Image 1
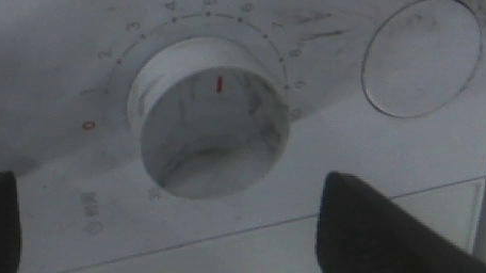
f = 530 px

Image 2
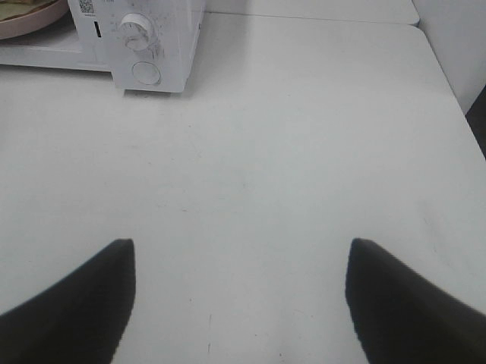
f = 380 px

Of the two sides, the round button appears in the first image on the right.
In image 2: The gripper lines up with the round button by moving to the left.
